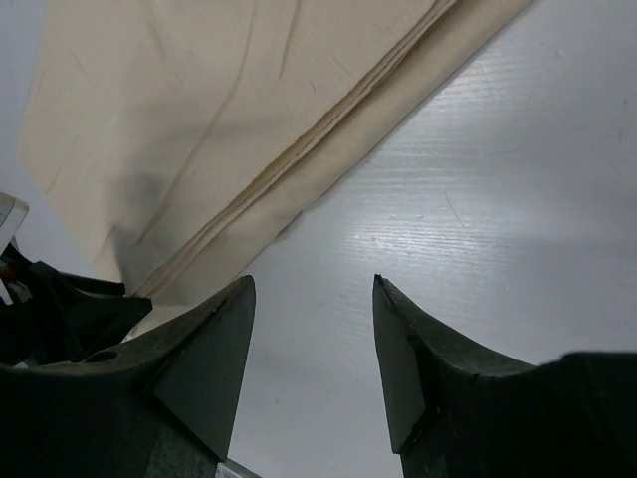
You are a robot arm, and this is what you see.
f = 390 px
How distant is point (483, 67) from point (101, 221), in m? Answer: 0.425
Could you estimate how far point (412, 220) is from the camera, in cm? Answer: 22.4
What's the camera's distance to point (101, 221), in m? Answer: 0.442
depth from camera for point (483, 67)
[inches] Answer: 7.1
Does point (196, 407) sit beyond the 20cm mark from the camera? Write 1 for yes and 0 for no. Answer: 0
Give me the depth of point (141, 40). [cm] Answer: 31.7
